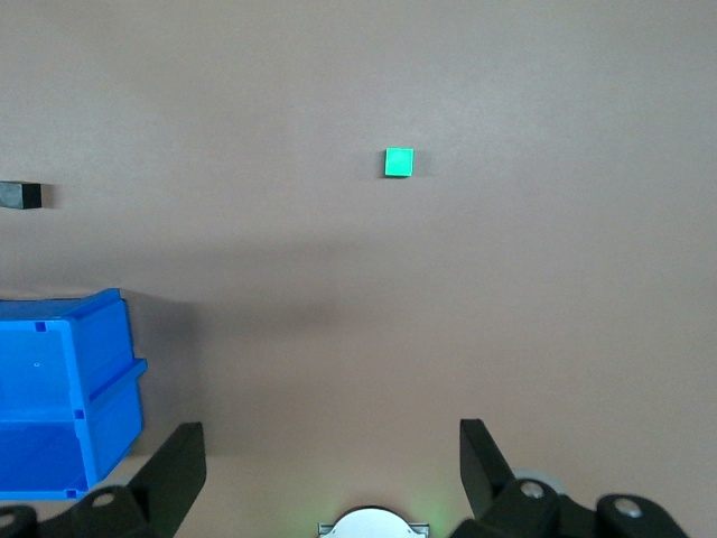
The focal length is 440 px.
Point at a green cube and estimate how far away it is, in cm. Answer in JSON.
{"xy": [400, 163], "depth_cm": 57.7}
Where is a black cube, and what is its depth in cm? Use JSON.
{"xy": [20, 196], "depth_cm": 59.5}
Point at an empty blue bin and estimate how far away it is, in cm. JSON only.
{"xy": [106, 382], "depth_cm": 60.0}
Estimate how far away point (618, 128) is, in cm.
57.0
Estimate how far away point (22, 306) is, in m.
0.621
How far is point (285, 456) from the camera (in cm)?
71.2
